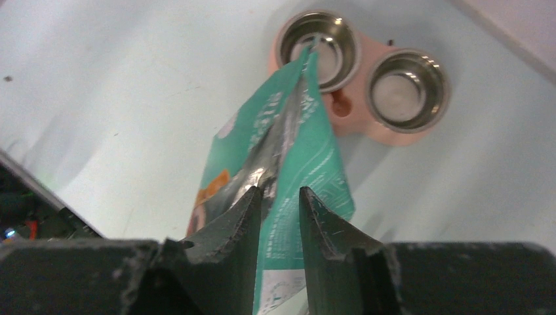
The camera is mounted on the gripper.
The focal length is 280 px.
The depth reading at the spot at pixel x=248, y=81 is 495 millimeters.
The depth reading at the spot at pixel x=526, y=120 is 491 millimeters.
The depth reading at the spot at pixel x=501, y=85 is 493 millimeters.
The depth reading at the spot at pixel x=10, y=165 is 491 millimeters.
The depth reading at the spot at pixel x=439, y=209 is 488 millimeters.
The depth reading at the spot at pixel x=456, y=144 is 491 millimeters.
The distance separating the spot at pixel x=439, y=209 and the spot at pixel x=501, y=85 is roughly 246 millimeters.
